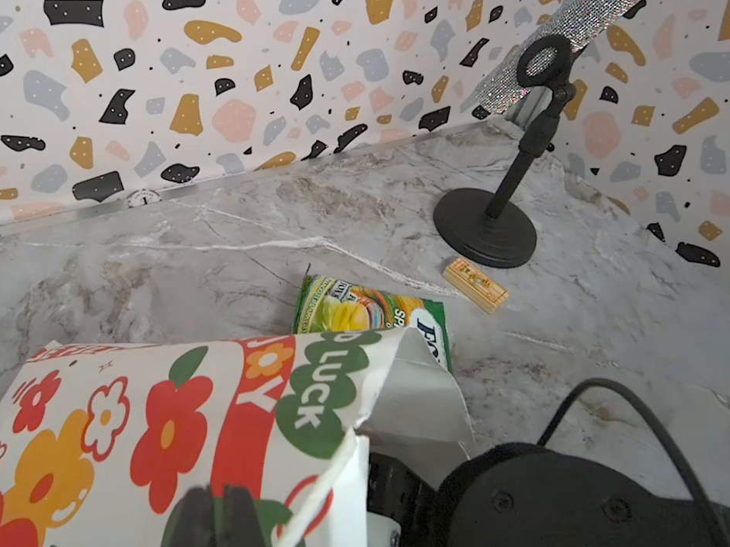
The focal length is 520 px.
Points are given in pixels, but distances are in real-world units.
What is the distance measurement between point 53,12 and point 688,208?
0.786 metres

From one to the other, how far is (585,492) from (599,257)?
57.2 cm

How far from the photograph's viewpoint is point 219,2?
480mm

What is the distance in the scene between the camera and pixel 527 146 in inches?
23.07

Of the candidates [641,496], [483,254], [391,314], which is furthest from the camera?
[483,254]

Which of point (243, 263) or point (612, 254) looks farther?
point (612, 254)

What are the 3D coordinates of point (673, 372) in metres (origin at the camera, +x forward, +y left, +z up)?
(0.613, -0.282, -0.084)

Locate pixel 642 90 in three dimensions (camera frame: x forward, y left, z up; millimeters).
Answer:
(790, -346, 230)

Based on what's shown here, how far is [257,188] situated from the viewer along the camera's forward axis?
2.010 feet

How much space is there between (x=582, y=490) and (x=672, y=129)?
0.726 metres

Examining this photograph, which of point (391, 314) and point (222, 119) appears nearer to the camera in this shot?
point (391, 314)

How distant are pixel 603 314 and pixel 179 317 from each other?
0.445 m

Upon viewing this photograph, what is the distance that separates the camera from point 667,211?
0.812 meters

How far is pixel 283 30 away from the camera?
1.805 feet

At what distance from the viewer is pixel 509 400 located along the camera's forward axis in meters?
0.526

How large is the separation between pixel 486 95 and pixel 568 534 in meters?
0.495

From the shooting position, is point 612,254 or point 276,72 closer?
point 276,72

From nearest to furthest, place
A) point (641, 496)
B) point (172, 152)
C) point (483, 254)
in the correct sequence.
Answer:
point (641, 496)
point (172, 152)
point (483, 254)

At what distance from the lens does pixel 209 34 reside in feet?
1.630

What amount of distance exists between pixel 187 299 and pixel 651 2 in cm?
67.9

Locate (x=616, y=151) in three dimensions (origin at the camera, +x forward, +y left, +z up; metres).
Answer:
(0.836, -0.331, 0.164)

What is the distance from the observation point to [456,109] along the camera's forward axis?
32.68 inches

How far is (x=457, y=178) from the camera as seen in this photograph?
2.412 ft
